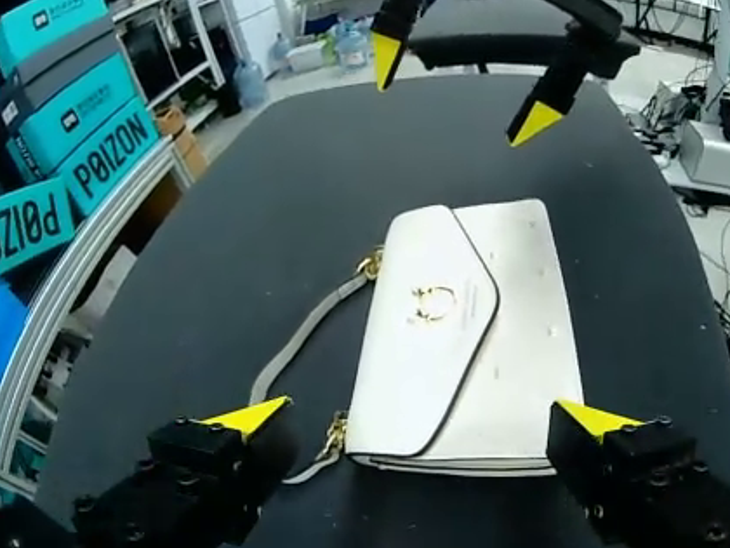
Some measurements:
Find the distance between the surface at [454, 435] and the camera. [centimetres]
Depth: 16.9cm.
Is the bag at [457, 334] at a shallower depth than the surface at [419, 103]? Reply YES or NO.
YES
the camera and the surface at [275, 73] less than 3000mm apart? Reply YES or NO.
NO
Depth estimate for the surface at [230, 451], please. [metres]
0.072m or so.
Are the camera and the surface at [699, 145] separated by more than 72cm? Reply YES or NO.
YES
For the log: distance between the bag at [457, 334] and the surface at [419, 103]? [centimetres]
Somewhere around 47.4cm.
